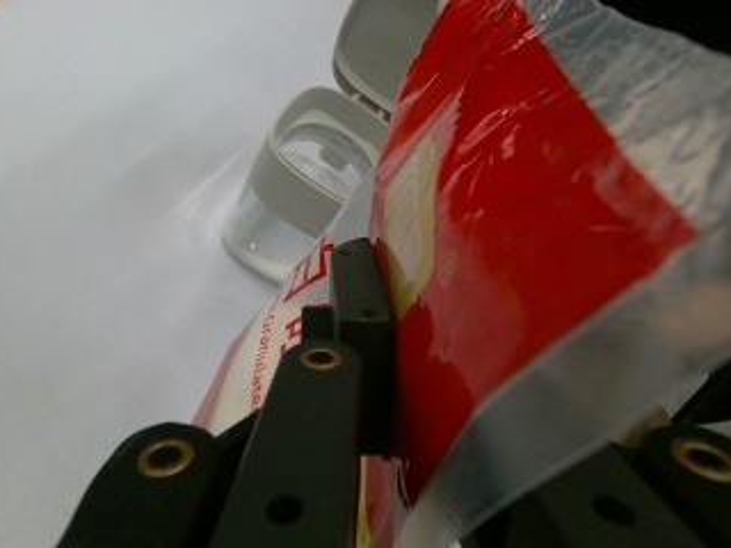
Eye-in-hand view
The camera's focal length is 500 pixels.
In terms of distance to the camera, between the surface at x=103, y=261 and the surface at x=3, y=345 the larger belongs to the surface at x=103, y=261.
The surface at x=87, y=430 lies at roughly 23.9 centimeters from the camera.
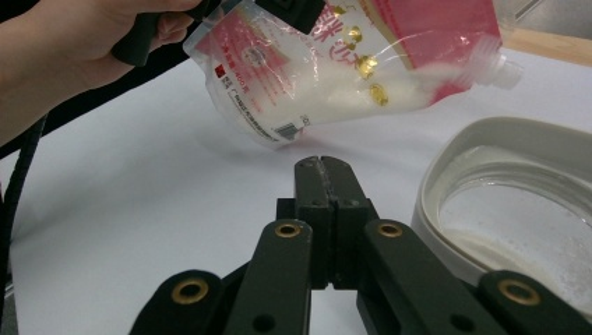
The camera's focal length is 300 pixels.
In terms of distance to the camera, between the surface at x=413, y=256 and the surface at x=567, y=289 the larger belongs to the surface at x=567, y=289.
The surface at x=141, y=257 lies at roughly 24.2 centimeters from the camera.
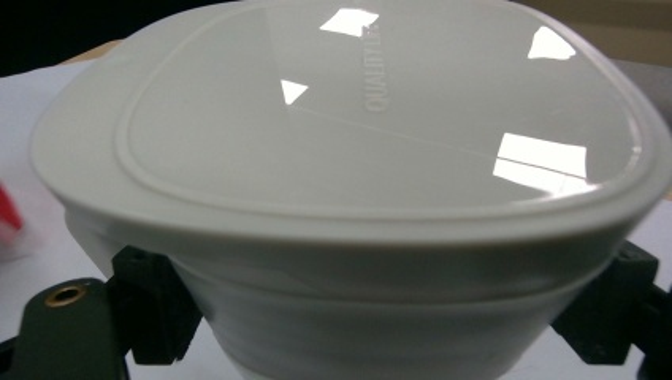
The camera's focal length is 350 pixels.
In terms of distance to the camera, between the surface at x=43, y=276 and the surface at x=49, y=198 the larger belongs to the surface at x=49, y=198.
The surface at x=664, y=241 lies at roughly 21.4 centimeters from the camera.
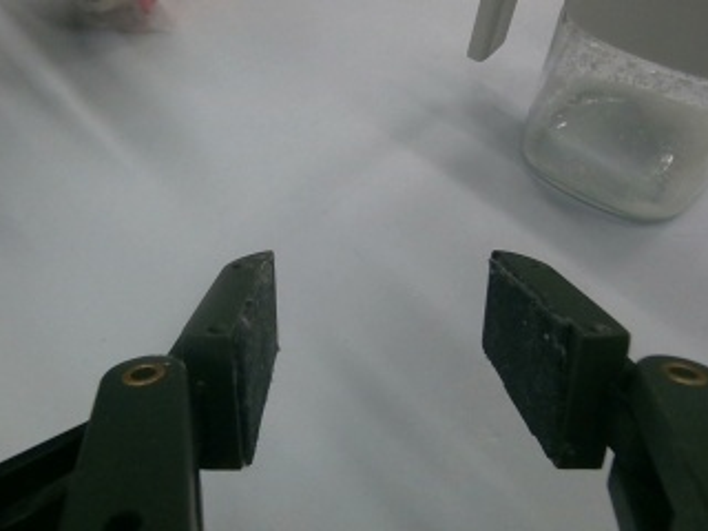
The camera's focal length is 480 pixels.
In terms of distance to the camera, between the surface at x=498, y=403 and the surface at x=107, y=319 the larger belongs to the surface at x=107, y=319.
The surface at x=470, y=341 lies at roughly 17.3 centimeters from the camera.
